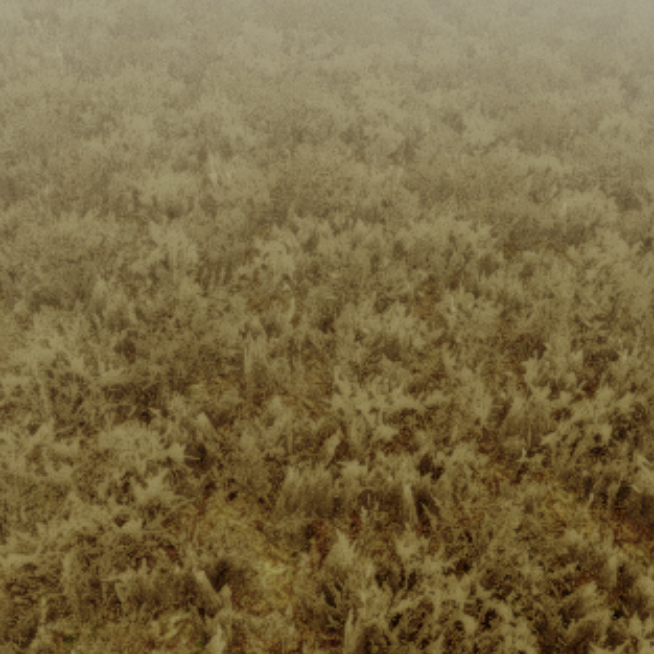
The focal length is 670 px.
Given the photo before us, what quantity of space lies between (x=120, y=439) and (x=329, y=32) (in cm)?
767

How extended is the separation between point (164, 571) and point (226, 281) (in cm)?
225

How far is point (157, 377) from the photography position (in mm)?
4042

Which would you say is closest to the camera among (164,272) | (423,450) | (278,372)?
(423,450)

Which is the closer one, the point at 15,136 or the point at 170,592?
the point at 170,592

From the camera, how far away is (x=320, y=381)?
4569 millimetres

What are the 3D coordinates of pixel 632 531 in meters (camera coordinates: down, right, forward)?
(1.16, 1.75, 3.82)

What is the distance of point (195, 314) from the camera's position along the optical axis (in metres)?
4.13

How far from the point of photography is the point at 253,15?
9794 millimetres

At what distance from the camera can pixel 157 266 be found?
15.8ft

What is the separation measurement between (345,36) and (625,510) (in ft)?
23.8

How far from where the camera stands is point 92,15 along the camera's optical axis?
8075 mm

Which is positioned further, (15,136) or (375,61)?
(375,61)

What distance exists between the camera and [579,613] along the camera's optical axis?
10.9 feet

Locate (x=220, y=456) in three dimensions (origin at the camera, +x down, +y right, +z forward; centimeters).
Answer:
(64, -52, 380)

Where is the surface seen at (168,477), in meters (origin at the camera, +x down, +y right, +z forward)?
(0.69, -0.73, 3.62)

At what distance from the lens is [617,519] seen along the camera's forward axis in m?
3.88

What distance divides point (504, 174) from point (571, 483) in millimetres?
2922

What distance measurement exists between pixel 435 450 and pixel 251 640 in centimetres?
132

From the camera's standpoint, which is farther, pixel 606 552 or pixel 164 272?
pixel 164 272

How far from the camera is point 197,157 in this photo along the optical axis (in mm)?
6431

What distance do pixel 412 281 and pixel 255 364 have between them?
138 cm

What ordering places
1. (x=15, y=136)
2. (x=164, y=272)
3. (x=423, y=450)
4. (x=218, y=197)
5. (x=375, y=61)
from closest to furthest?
1. (x=423, y=450)
2. (x=164, y=272)
3. (x=218, y=197)
4. (x=15, y=136)
5. (x=375, y=61)
